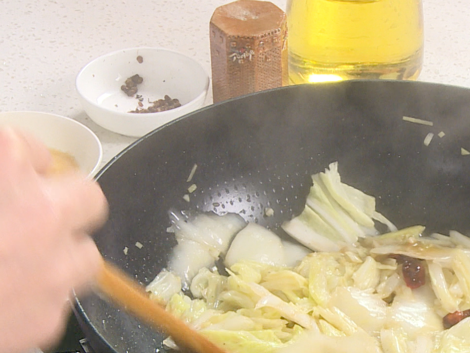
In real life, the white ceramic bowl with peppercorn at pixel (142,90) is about 9.4 centimeters long.
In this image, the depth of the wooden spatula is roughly 55.1 centimeters.
